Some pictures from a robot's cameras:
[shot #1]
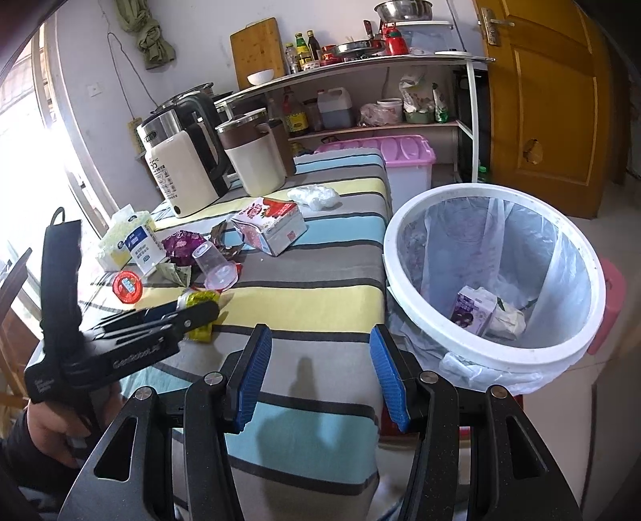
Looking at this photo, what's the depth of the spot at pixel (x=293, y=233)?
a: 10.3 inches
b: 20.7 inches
a
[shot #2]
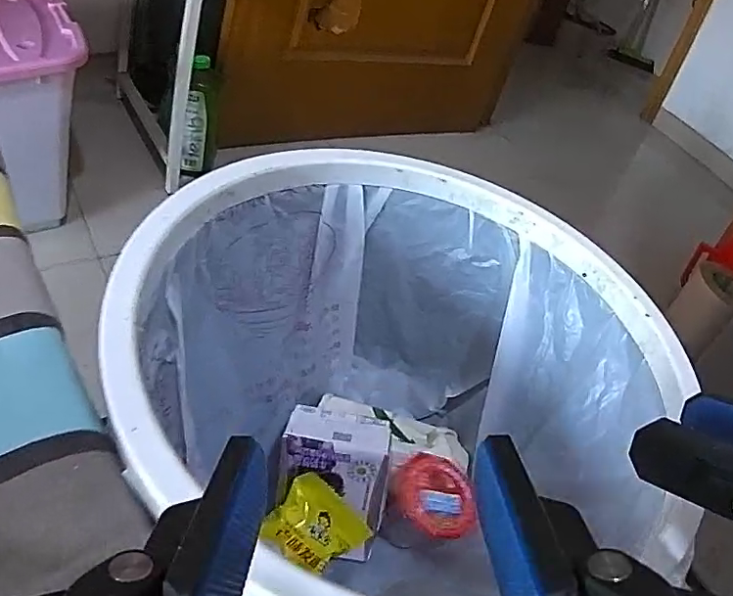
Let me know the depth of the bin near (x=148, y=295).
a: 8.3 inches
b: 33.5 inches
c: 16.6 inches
a
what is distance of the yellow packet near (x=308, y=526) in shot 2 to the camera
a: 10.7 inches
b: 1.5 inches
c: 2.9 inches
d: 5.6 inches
a
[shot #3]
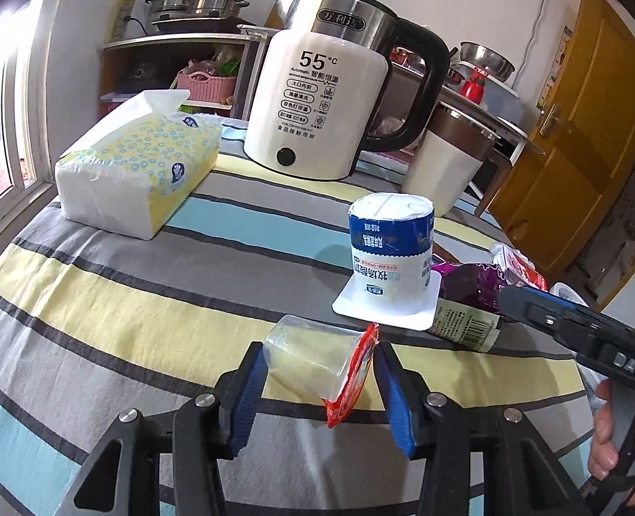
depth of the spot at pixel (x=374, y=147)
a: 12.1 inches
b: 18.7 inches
a
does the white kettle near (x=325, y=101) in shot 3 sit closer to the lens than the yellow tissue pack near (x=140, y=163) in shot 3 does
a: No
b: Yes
a
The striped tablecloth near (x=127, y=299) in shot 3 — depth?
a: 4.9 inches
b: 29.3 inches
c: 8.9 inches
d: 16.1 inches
a
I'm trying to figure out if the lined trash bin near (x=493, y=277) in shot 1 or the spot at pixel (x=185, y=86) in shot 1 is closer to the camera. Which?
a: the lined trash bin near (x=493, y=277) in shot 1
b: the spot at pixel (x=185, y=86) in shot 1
a
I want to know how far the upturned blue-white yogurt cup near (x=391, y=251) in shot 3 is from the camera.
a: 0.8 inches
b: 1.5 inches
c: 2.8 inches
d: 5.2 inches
d
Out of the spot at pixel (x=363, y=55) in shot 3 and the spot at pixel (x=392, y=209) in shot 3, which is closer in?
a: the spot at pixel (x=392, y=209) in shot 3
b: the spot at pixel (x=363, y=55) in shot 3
a
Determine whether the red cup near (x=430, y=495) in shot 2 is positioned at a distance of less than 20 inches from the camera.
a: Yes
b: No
a
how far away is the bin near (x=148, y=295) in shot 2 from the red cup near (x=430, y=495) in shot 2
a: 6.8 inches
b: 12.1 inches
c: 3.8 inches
a
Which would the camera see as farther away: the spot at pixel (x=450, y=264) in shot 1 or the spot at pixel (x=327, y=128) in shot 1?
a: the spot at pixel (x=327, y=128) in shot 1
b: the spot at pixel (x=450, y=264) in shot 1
a
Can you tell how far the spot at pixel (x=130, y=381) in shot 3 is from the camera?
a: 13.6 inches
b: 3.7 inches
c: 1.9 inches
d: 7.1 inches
b
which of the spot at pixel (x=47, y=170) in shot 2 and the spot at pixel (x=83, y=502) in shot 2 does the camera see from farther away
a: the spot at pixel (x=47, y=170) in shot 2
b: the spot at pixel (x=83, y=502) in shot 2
a
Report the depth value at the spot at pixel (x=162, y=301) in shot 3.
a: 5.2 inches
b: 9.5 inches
a
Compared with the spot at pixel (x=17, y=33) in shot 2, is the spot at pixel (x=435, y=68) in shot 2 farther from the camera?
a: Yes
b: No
a
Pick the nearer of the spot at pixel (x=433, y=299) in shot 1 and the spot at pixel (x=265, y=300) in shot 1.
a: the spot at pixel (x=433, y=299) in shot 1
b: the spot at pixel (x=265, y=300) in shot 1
b
